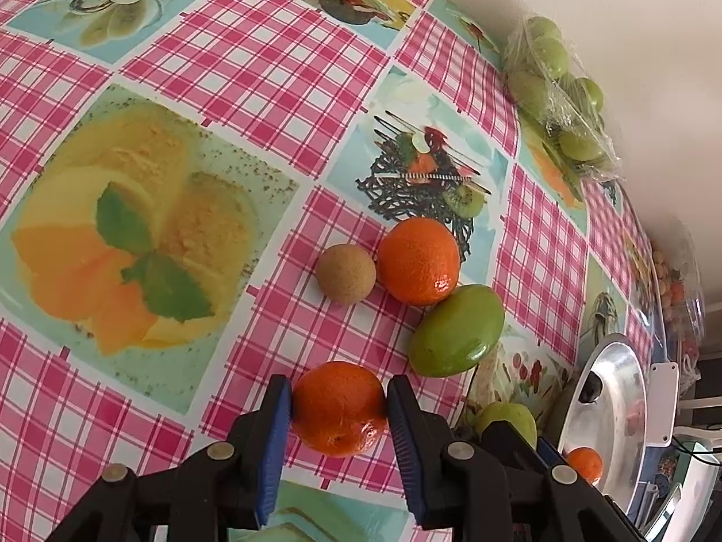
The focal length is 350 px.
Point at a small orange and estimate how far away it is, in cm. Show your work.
Pixel: (418, 261)
Endpoints: (418, 217), (418, 305)
Span in the image = 305 − 217 = 88 px
True span ≈ 3.8 cm
Depth = focal length × true span ÷ span in the image = 350 × 3.8 ÷ 88 = 15.1 cm
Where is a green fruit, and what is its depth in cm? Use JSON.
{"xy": [463, 326], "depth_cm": 14.9}
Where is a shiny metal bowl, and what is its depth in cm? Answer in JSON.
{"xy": [610, 425], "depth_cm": 26.2}
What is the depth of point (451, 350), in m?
0.148
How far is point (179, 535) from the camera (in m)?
0.048
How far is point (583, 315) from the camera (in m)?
0.254
